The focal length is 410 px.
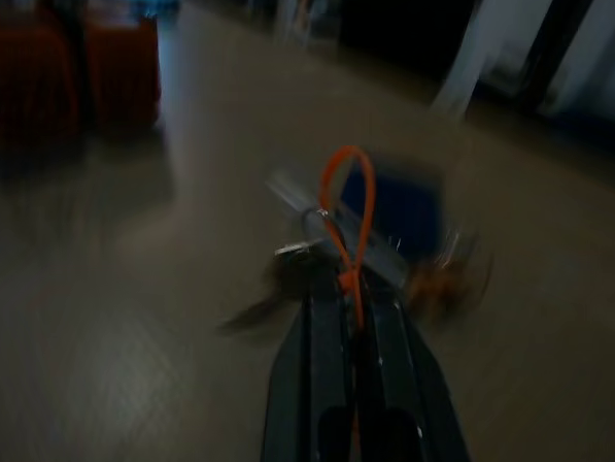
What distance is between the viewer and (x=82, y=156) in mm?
270

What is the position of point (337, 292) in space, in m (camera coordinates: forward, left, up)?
(0.091, -0.007, -0.014)

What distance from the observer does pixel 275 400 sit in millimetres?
68

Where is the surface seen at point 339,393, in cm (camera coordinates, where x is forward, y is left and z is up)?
(6.7, -0.5, -2.7)

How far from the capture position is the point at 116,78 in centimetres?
29.1

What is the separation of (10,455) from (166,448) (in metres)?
0.049

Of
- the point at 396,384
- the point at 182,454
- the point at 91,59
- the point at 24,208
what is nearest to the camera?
the point at 396,384

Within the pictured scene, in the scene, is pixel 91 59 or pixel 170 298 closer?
pixel 170 298

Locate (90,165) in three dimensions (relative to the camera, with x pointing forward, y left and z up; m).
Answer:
(0.264, 0.139, 0.042)

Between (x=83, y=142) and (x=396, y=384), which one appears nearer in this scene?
(x=396, y=384)

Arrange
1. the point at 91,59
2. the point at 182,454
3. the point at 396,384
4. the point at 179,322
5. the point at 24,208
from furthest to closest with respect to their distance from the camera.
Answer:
1. the point at 91,59
2. the point at 24,208
3. the point at 179,322
4. the point at 182,454
5. the point at 396,384

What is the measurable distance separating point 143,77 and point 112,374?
0.224m

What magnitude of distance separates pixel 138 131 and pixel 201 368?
0.203 meters

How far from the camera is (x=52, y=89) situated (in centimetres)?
27.1

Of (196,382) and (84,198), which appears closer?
(196,382)

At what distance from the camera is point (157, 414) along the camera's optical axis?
0.150 m

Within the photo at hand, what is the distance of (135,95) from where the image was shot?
30.5 centimetres

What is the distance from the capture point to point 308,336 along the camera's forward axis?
78 mm

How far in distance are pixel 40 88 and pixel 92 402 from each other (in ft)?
0.710

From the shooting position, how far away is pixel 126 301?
18.8cm

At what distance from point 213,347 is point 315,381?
0.385ft

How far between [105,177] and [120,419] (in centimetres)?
16.1

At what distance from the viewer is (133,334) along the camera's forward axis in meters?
0.175
